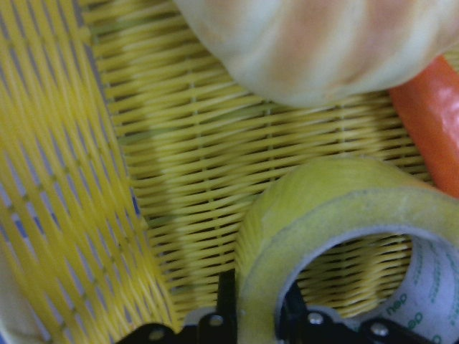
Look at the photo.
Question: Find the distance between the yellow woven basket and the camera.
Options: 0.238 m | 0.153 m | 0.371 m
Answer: 0.153 m

